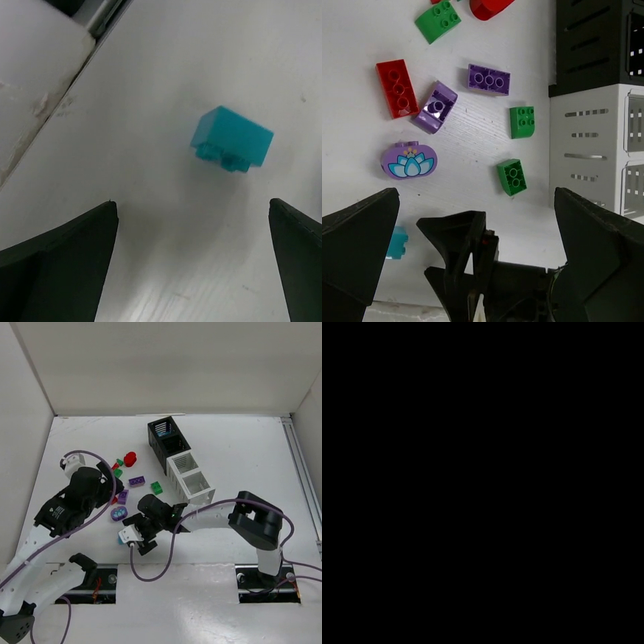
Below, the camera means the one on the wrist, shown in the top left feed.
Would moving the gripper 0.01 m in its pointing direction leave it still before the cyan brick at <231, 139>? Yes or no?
yes

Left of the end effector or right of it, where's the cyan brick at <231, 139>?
right

